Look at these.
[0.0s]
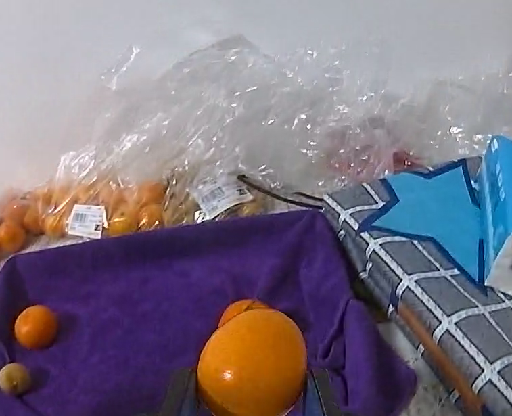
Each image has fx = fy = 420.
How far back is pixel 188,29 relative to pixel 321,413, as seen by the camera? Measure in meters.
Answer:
0.359 metres
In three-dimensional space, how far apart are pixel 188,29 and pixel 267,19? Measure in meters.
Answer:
0.091 metres
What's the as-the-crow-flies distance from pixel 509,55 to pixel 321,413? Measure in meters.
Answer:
0.551 metres
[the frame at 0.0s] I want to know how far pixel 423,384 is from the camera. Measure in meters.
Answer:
0.245 metres
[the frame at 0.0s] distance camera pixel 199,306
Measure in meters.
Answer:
0.334 metres
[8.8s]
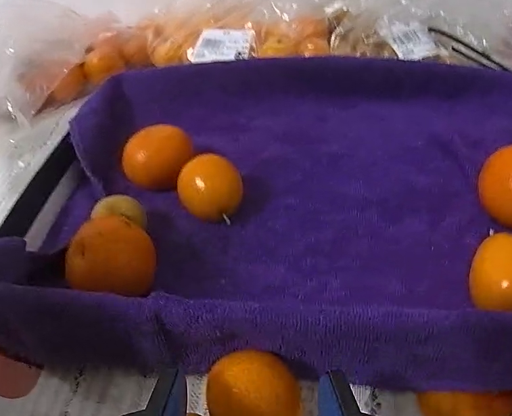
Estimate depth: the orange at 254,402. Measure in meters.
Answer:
0.117 metres
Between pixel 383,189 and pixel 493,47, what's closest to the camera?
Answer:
Pixel 383,189
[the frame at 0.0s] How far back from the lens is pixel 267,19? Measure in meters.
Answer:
0.449 metres
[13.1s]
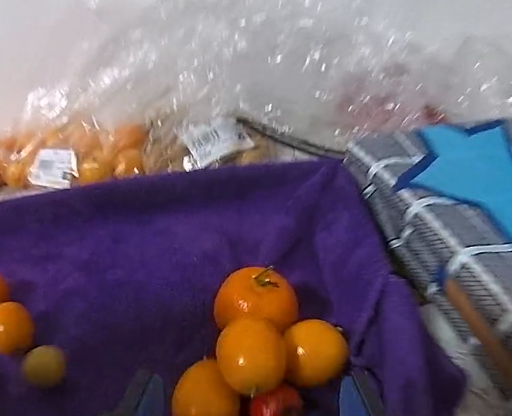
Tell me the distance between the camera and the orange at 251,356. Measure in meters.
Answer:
0.171 metres
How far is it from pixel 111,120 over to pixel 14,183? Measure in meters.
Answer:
0.123 metres
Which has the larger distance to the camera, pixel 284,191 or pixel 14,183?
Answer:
Pixel 14,183
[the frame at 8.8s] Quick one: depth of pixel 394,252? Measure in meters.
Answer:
0.181 metres
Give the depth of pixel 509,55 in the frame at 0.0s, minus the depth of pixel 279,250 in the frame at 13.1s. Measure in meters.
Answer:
0.194 metres
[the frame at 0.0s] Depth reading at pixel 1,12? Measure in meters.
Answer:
0.414 metres
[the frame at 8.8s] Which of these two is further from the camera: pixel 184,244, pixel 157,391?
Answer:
Pixel 184,244
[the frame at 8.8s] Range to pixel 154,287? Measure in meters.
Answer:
0.181 metres
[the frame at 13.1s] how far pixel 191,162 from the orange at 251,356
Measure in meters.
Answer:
0.198 metres
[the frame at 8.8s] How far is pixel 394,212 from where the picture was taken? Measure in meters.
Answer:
0.199 metres
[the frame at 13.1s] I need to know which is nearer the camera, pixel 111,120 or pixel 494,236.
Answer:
Pixel 494,236
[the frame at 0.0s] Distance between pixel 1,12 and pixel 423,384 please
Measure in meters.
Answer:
0.596 metres
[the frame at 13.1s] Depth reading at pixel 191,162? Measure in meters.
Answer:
0.334 metres
